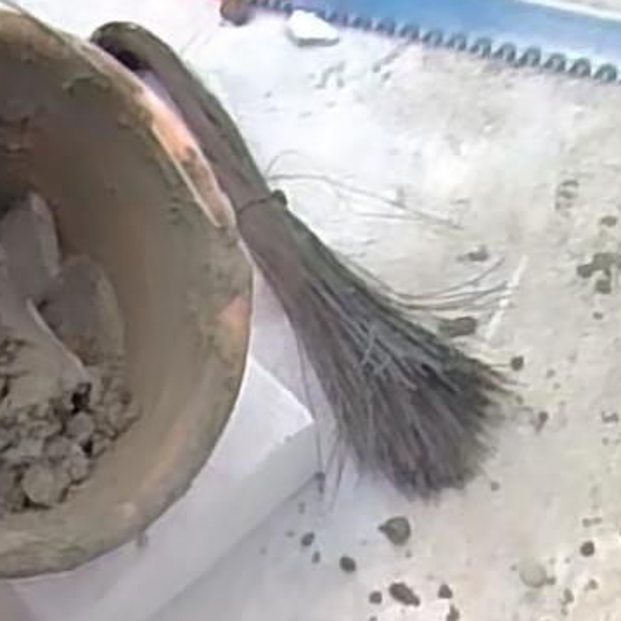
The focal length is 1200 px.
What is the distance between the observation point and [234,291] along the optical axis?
0.616 m

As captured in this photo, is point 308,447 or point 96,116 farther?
point 308,447

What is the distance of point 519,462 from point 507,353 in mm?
84

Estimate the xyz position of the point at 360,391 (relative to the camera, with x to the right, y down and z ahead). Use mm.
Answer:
(31, 51, 752)

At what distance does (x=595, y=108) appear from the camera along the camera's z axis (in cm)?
96.2

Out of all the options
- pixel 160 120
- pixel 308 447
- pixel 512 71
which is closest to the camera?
pixel 160 120

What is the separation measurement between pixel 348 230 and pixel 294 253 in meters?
0.073

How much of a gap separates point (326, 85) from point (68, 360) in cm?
43.2

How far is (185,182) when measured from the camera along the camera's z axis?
622 millimetres

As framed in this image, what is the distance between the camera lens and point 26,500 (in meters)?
0.587

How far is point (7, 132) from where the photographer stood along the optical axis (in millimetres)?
642

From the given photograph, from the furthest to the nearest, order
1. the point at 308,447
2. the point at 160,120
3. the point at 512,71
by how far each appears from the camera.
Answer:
the point at 512,71, the point at 308,447, the point at 160,120

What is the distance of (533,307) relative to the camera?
2.803ft

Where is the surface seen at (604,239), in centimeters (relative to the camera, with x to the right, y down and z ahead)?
(21.3, -5.1, 88.1)

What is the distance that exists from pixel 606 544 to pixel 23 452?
364 millimetres

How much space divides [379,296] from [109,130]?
9.81 inches

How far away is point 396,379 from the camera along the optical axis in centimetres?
75.1

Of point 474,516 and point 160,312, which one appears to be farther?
point 474,516

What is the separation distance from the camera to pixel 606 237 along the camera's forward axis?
882 millimetres

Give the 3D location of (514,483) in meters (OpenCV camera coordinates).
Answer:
(0.130, 0.110, 0.769)

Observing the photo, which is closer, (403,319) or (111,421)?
(111,421)

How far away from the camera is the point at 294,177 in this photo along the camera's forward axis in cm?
92.5

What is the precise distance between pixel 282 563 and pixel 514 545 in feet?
0.469
